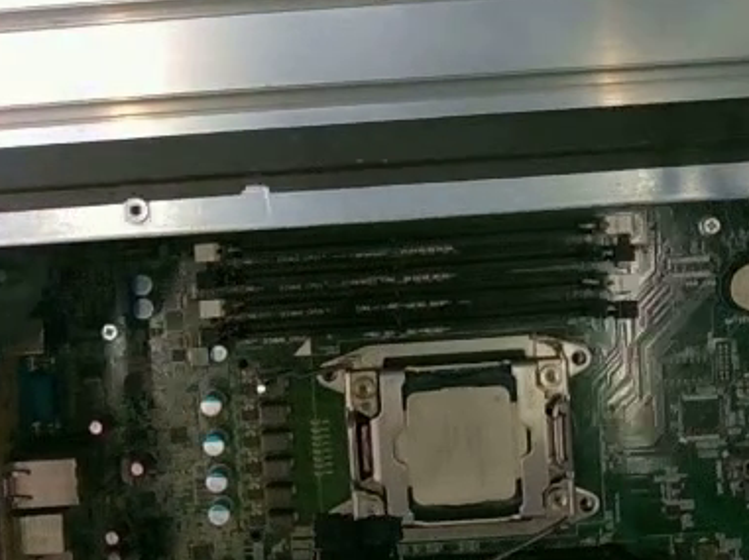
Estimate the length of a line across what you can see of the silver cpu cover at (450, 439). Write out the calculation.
True size ≈ 8.1 cm
Opposite edges: (351, 446), (569, 432)
Size in pixels = √((569 - 351)² + (446 - 432)²) = 218 px
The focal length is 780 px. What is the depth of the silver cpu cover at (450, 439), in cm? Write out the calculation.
Distance from the camera = focal length · true size / size in pixels = 780 · 8.1 / 218 = 29.0 cm
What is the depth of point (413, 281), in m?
0.293
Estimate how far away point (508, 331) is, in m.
0.292
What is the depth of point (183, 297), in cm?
29.6
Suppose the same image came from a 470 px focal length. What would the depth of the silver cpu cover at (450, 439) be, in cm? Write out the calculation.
Distance from the camera = focal length · true size / size in pixels = 470 · 8.1 / 218 = 17.5 cm
